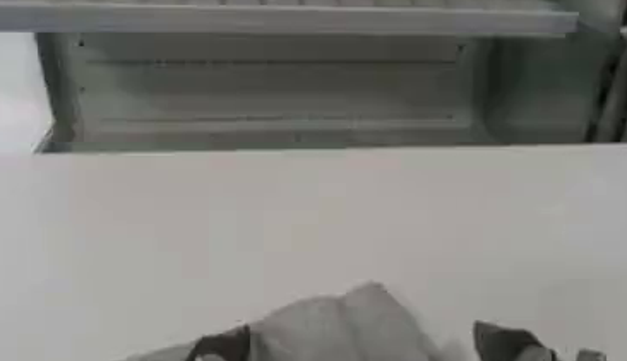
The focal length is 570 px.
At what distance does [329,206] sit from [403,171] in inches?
2.25

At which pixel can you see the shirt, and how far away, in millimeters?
(338, 332), 222 millimeters

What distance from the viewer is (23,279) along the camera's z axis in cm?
24.7

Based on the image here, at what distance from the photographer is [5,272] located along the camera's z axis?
250 millimetres

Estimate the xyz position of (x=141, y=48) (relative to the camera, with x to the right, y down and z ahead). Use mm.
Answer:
(-351, -268, 1213)

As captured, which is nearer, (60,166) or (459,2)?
(60,166)

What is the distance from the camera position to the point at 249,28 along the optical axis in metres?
0.828

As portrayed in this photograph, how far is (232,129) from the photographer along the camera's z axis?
130.8cm

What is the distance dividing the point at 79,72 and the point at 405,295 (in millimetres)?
1152

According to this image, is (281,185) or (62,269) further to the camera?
(281,185)

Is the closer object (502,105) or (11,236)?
(11,236)

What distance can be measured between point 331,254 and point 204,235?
0.062 m

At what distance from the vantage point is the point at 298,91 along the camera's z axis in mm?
1272

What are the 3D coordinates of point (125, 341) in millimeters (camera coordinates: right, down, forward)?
(-71, 62, 218)

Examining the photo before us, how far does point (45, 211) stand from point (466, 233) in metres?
0.211

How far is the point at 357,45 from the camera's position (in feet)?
4.017

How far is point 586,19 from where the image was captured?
34.28 inches

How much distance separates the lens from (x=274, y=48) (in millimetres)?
1223
